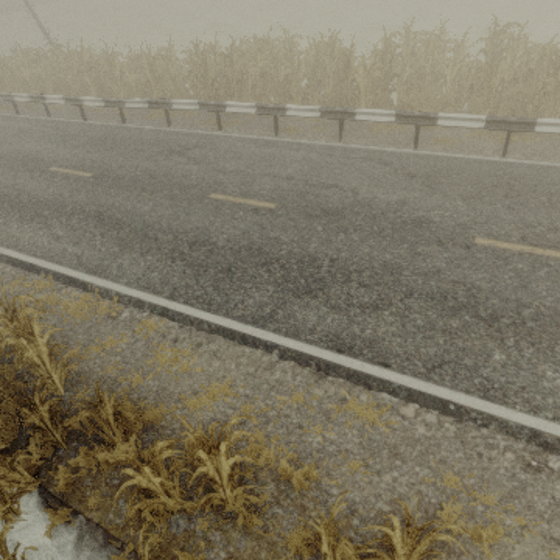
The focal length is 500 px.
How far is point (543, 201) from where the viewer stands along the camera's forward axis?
1066 cm

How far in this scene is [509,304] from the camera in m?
8.30

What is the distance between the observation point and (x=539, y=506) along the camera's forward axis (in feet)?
19.3

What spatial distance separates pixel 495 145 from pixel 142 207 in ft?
28.5

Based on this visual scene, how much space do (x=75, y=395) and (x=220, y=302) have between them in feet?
9.84

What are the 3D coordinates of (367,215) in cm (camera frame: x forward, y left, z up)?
(1075, -170, 124)

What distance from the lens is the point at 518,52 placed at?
15.4 meters

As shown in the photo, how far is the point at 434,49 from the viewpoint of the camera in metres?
16.4

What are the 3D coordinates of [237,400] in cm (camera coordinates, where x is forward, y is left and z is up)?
(733, 67, -184)

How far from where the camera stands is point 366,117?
535 inches

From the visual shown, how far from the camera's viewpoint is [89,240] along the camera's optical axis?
11087 millimetres

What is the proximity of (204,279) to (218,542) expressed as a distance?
5.08 meters

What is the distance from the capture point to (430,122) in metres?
12.9

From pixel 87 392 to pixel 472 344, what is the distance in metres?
5.94

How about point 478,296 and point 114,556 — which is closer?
point 114,556

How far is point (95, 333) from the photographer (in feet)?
28.8

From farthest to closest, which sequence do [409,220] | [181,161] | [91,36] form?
[91,36] > [181,161] > [409,220]

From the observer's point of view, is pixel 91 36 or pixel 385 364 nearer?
pixel 385 364

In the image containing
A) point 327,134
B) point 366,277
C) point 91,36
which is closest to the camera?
point 366,277

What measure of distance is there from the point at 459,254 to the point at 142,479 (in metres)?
6.77

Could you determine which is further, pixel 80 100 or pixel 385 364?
pixel 80 100

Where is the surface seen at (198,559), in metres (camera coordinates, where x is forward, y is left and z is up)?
(5.37, 0.95, -3.25)
